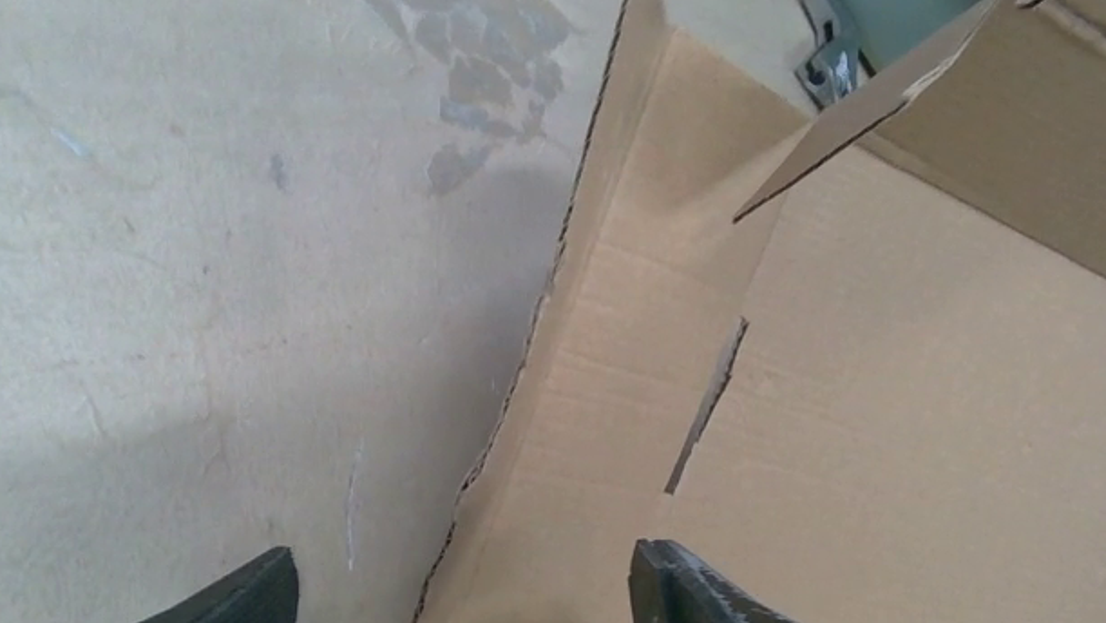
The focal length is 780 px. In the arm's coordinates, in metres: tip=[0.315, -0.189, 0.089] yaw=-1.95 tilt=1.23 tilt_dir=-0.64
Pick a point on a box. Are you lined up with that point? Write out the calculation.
Box: at (907, 388)
Spot straight below the gripper: (316, 587)
Error right in the image ~ 0.169 m
Error up in the image ~ 0.070 m
Image right, in the arm's axes = (cos(yaw), sin(yaw)) = (cos(-1.95), sin(-1.95)) = (-0.370, -0.929)
Image up, in the arm's axes = (-sin(yaw), cos(yaw)) = (0.929, -0.370)
Move = error right * image right + error up * image up = 0.169 * (-0.370, -0.929) + 0.070 * (0.929, -0.370) = (0.003, -0.183) m
Target = tip + move = (0.315, -0.189) + (0.003, -0.183) = (0.318, -0.372) m
Distance to move = sqrt(0.003**2 + (-0.183)**2) = 0.183 m
Lined up (within 0.02 m)? 0.183 >= 0.02, so no
